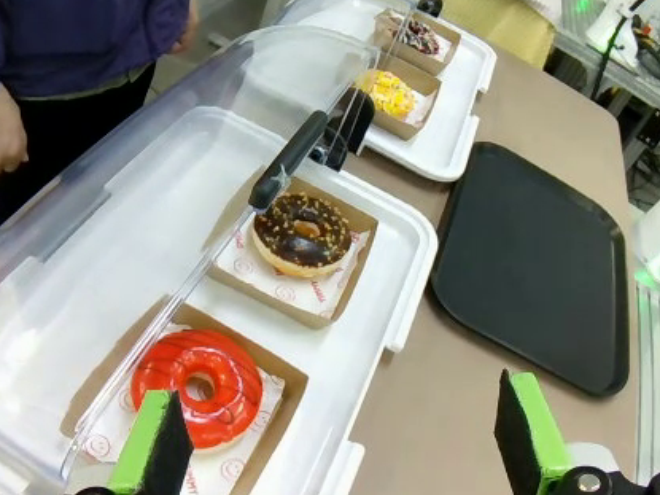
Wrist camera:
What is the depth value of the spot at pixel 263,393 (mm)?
I'd estimate 416 mm.
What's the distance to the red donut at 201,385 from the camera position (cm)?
Roughly 39.3 cm from the viewpoint.
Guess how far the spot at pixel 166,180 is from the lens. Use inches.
21.6 in.
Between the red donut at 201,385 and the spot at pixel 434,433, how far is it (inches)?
Around 8.1 in.
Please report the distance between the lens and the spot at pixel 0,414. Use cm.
Maybe 35.6 cm.
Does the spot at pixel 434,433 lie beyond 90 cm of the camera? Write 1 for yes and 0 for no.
0
